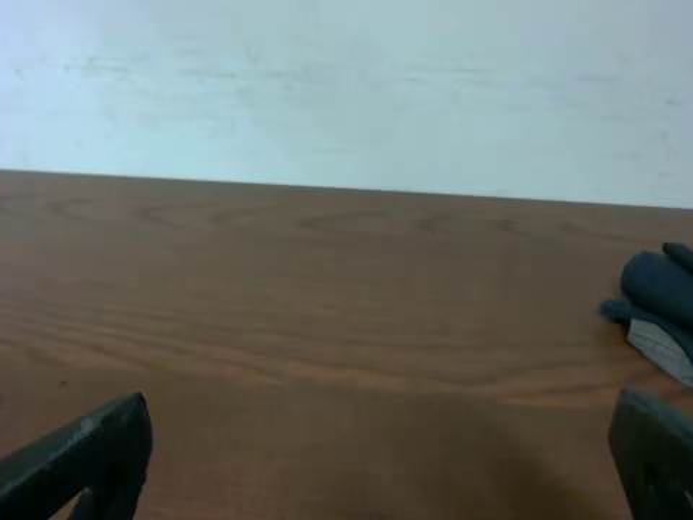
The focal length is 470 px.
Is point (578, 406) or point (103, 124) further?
point (103, 124)

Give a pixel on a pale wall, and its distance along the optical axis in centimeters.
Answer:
(381, 72), 52.4 centimeters

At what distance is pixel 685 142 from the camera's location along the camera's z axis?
0.51 metres

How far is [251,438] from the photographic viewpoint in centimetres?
29.0

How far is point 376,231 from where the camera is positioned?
0.51 meters

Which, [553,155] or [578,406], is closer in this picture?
[578,406]

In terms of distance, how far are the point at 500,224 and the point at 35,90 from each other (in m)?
0.60

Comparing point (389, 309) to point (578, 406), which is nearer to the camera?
point (578, 406)

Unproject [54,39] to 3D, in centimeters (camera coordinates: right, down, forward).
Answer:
(-34.6, -26.2, 57.4)

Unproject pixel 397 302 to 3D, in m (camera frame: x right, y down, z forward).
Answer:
(0.045, 0.037, 0.404)

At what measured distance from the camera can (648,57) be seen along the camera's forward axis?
47.3 centimetres

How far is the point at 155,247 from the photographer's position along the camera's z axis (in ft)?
1.60

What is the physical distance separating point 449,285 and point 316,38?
31.1 cm

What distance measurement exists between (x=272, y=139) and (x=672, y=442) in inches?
22.21

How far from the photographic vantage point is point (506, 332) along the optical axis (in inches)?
14.48

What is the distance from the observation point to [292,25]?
0.52 metres

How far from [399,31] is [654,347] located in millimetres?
394

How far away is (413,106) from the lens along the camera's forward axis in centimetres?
53.7
